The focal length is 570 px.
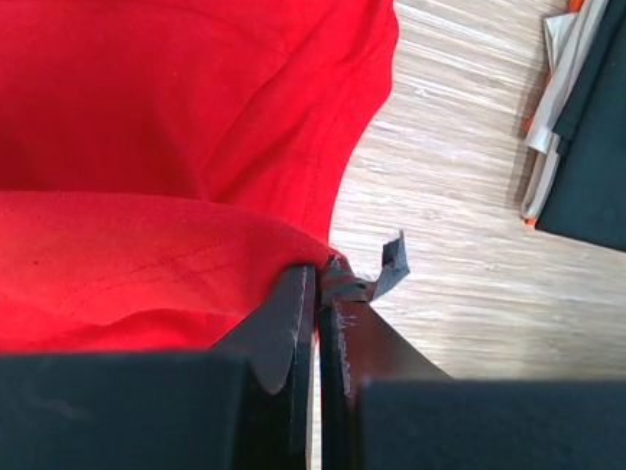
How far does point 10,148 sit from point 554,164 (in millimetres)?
276

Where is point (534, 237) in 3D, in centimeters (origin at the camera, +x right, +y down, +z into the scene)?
(14.1, 0.2, 35.7)

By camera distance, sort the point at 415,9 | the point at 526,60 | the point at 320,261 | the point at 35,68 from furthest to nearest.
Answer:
1. the point at 526,60
2. the point at 415,9
3. the point at 35,68
4. the point at 320,261

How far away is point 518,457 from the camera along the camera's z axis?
31mm

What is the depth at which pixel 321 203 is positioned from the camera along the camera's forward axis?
297 millimetres

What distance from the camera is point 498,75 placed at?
320 millimetres

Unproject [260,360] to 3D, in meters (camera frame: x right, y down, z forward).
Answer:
(-0.007, 0.018, 0.082)

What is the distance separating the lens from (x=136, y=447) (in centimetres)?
3.2

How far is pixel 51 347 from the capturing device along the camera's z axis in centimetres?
25.7

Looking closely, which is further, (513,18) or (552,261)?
(552,261)

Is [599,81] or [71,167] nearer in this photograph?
[71,167]

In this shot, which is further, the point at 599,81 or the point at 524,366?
the point at 524,366

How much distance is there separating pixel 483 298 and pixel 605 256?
0.101 metres

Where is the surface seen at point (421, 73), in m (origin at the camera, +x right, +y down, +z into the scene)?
(0.059, -0.088, 0.303)

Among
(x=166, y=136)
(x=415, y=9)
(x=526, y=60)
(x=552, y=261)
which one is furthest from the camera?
(x=552, y=261)

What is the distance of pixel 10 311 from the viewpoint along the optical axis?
23.8 cm

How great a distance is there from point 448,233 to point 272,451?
0.295 meters

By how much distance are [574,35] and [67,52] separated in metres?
0.266

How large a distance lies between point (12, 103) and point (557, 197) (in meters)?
0.277

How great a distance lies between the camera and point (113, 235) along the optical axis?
18.1 cm

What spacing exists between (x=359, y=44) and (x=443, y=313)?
16.8 cm

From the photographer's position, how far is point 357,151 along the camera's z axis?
30.1cm

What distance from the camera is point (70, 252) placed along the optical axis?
184 mm
